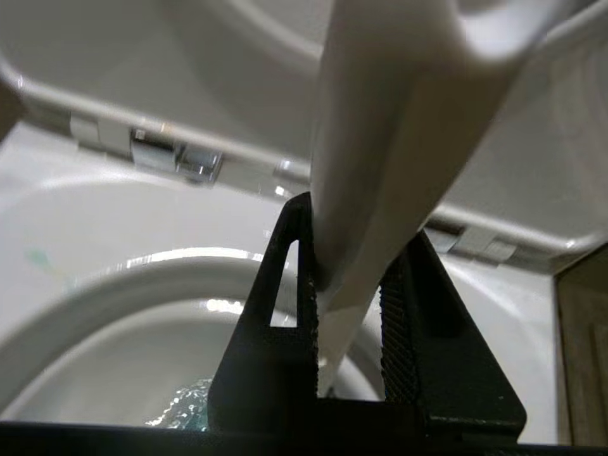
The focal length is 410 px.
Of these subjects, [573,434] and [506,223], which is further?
[573,434]

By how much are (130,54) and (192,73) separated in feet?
0.117

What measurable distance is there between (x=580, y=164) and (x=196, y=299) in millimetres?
256

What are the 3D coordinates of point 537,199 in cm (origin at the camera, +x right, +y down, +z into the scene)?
(14.3, -1.8, 24.8)

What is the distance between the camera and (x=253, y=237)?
27.2 centimetres

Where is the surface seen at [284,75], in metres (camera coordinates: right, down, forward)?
(-0.010, -0.081, 0.216)

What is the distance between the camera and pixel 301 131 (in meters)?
0.240

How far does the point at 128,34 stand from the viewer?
216mm

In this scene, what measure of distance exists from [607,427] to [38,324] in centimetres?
82.6

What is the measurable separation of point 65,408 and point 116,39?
24.3cm

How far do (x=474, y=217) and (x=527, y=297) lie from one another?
0.080 metres

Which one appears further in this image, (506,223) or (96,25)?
(506,223)

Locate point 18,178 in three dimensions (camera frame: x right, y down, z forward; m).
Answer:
(-0.184, -0.032, 0.261)

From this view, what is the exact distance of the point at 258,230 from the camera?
0.276m

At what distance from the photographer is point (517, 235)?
0.267 metres

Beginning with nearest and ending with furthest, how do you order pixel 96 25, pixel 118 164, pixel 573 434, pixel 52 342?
pixel 96 25 < pixel 52 342 < pixel 118 164 < pixel 573 434

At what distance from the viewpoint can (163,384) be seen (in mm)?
312

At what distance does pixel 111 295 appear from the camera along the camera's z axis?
0.252 metres

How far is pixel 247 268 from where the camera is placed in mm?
268

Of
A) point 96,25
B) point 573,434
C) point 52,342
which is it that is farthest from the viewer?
point 573,434

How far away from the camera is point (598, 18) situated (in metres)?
0.173

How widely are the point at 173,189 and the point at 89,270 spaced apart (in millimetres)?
75
